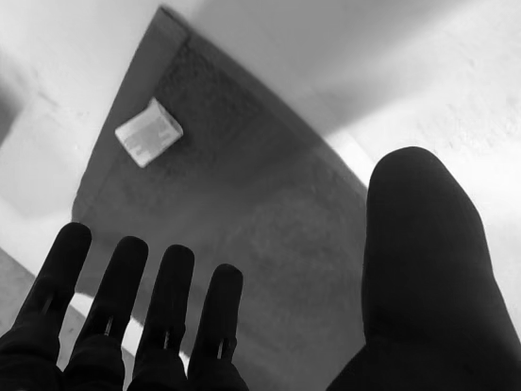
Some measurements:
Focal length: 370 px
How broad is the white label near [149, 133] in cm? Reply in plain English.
Around 2.6 centimeters across.
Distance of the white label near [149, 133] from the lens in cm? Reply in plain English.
Depth: 21.1 centimeters.
